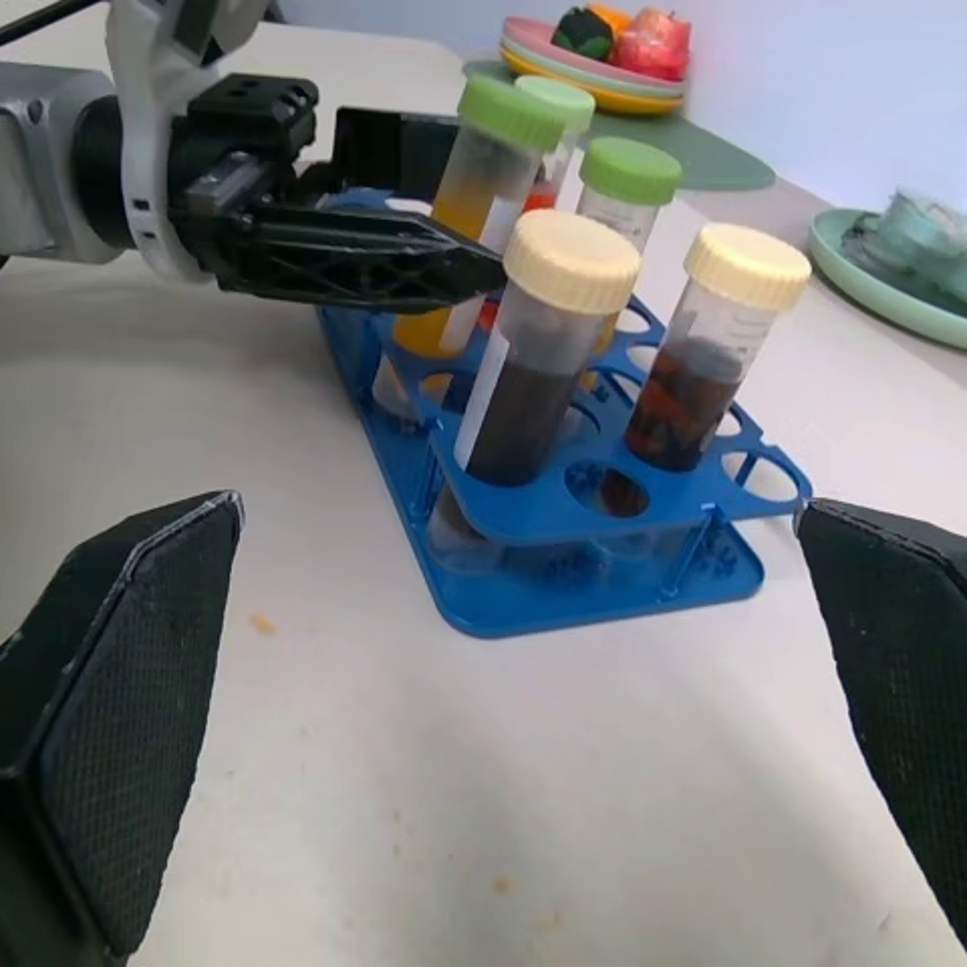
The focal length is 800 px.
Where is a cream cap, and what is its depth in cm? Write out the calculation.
Location: (567, 260)
Edges: (511, 241), (632, 284)
Apparent size = sqrt((632 - 511)^2 + (284 - 241)^2) = 128 px
Real size: about 3.2 cm
Depth = focal length * real size / apparent size = 800 * 3.2 / 128 = 20.0 cm
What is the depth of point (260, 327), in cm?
35.0
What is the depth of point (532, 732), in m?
0.222
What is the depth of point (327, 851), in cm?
18.5
